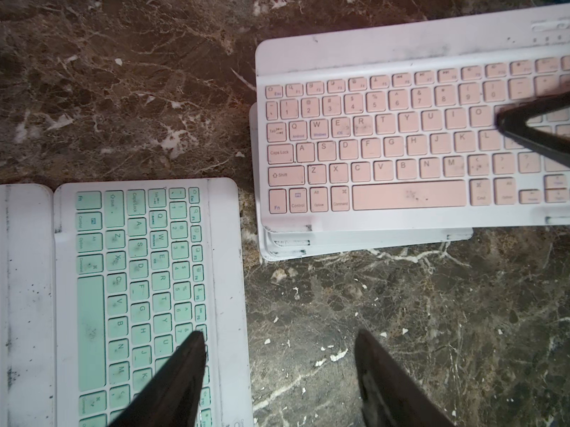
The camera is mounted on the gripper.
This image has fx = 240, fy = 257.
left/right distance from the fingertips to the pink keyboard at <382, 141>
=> right by 7.8 centimeters
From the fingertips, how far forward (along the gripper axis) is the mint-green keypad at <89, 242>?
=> roughly 10.3 centimeters
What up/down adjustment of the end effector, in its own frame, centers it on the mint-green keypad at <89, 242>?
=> down by 2.6 centimeters
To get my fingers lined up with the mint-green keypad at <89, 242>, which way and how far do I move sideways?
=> left by 15.6 centimeters
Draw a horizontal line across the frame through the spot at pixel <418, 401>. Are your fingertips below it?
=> no
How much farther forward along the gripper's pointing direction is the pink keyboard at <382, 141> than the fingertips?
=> roughly 11.9 centimeters
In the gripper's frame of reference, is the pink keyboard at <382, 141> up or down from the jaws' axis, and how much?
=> up by 4.8 centimeters
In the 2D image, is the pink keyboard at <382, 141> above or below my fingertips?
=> above
